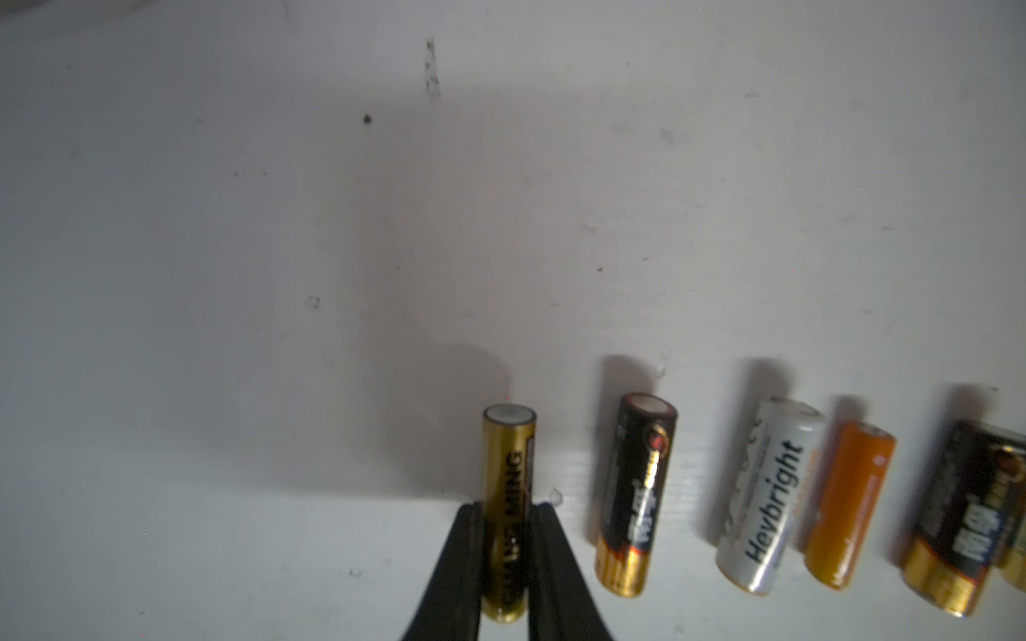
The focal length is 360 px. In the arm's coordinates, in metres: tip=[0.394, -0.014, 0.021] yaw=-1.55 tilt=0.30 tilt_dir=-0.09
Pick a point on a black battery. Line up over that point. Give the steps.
Black battery: pixel (638, 489)
Spot straight below the gripper: (509, 518)
Gap right in the picture ≈ 0.031 m
Gap up in the picture ≈ 0.011 m
Picture right, in the arm's axes = (cos(yaw), sin(yaw)) = (cos(-1.55), sin(-1.55)) = (0.021, -1.000)
Picture up, in the arm's axes = (-sin(yaw), cos(yaw)) = (1.000, 0.021)
Move = gap right × picture right + gap up × picture up = 0.031 × (0.021, -1.000) + 0.011 × (1.000, 0.021) = (0.012, -0.031) m
Target = tip + move = (0.394, -0.014) + (0.012, -0.031) = (0.406, -0.045) m
Distance to move = √(0.012² + (-0.031)²) = 0.033 m
Already lined up (within 0.02 m)? 0.033 ≥ 0.02, so no
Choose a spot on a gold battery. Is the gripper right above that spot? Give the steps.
Gold battery: pixel (508, 450)
Spot straight below the gripper: (509, 518)
Gap right in the picture ≈ 0.000 m
Gap up in the picture ≈ 0.025 m
Picture right, in the arm's axes = (cos(yaw), sin(yaw)) = (cos(-1.55), sin(-1.55)) = (0.021, -1.000)
Picture up, in the arm's axes = (-sin(yaw), cos(yaw)) = (1.000, 0.021)
Move = gap right × picture right + gap up × picture up = 0.000 × (0.021, -1.000) + 0.025 × (1.000, 0.021) = (0.025, 0.001) m
Target = tip + move = (0.394, -0.014) + (0.025, 0.001) = (0.419, -0.013) m
Distance to move = √(0.025² + 0.001²) = 0.025 m
Lined up (within 0.02 m)? 0.025 ≥ 0.02, so no
